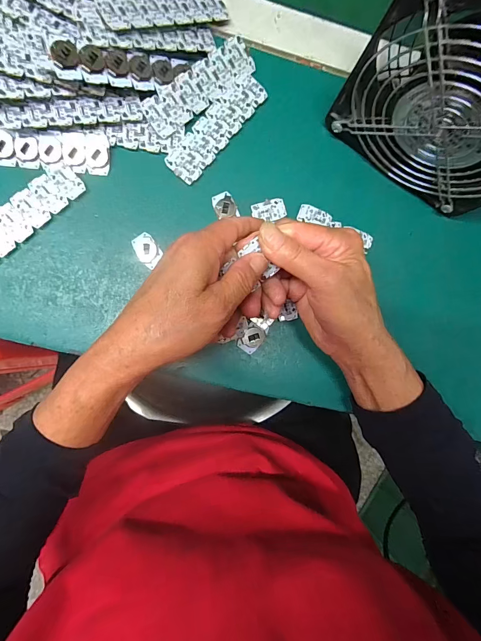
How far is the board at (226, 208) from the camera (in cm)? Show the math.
Edges: (220, 193), (229, 217)
Physical size ≈ 2.2 cm
Apparent size = √((229 − 220)² + (217 − 193)²) = 26 px
Focal length ≈ 340 px
Depth = focal length × physical size ÷ apparent size = 340 × 2.2 ÷ 26 = 28.8 cm
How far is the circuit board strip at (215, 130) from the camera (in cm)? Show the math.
Edges: (257, 80), (175, 175)
Physical size ≈ 10.7 cm
Apparent size = √((257 − 175)² + (175 − 80)²) = 125 px
Depth = focal length × physical size ÷ apparent size = 340 × 10.7 ÷ 125 = 29.1 cm
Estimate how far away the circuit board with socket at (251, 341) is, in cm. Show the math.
Edges: (260, 327), (243, 351)
Physical size ≈ 2.5 cm
Apparent size = √((260 − 243)² + (351 − 327)²) = 29 px
Depth = focal length × physical size ÷ apparent size = 340 × 2.5 ÷ 29 = 29.3 cm
